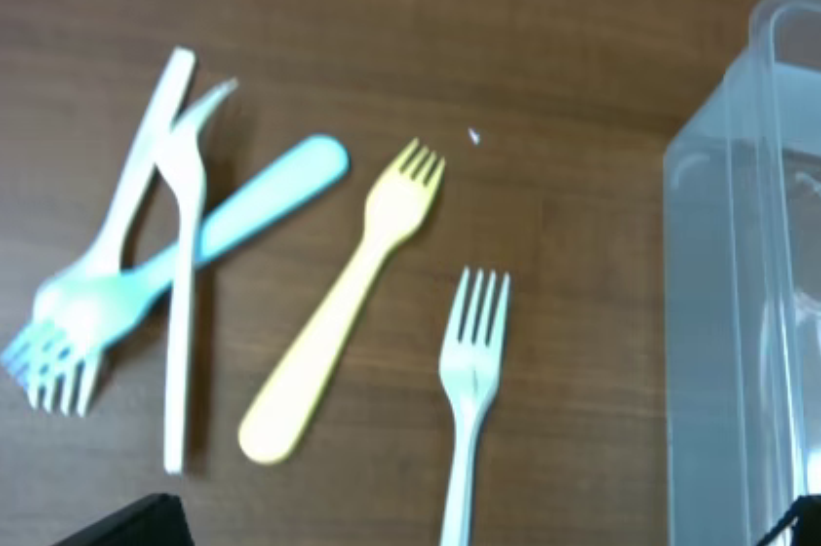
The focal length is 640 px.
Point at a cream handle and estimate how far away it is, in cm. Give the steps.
Position in the image: (281, 408)
Edge pixels: (255, 461), (366, 238)
Size in the image = √((366 - 255)² + (461 - 238)²) = 249 px
Real size ≈ 10.5 cm
Depth = focal length · real size / size in the image = 640 · 10.5 / 249 = 27.0 cm
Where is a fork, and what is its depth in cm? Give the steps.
Position in the image: (402, 194)
Edge pixels: (253, 460), (428, 149)
Size in the image = √((428 - 253)² + (460 - 149)²) = 357 px
Real size ≈ 16.0 cm
Depth = focal length · real size / size in the image = 640 · 16.0 / 357 = 28.7 cm
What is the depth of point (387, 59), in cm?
31.7
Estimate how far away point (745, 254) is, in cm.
24.1
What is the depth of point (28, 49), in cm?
27.8
